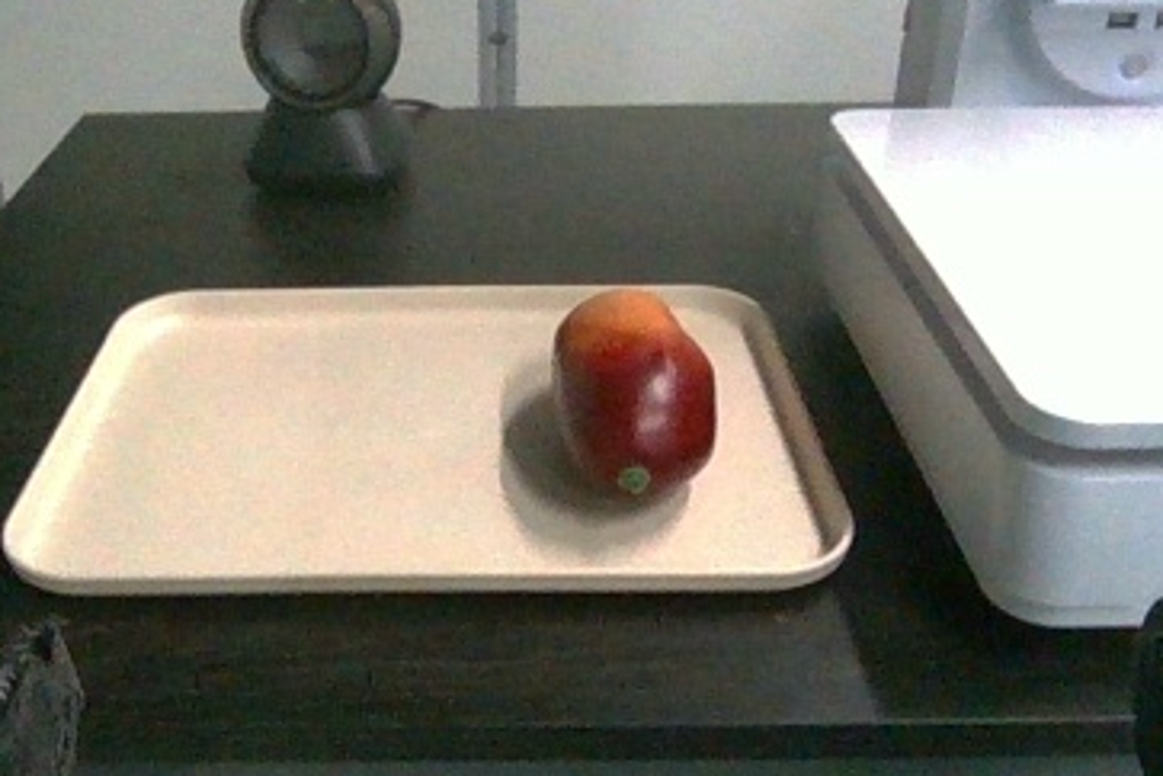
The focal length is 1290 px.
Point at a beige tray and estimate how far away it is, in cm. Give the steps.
Position in the image: (289, 447)
Edge pixels: (49, 442), (817, 438)
Size in pixels = sqrt((817 - 49)^2 + (442 - 438)^2) = 768 px
Actual size: about 30.4 cm
Depth = focal length * actual size / size in pixels = 1290 * 30.4 / 768 = 51.1 cm
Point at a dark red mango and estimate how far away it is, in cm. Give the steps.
Position in the image: (632, 392)
Edge pixels: (555, 394), (716, 394)
Size in pixels = 716 - 555 = 161 px
Actual size: about 5.8 cm
Depth = focal length * actual size / size in pixels = 1290 * 5.8 / 161 = 46.5 cm
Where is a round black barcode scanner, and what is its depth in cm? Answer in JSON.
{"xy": [325, 68], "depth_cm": 74.5}
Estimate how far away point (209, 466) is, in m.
0.510
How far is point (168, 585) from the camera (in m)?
0.439
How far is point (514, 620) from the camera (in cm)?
43.1
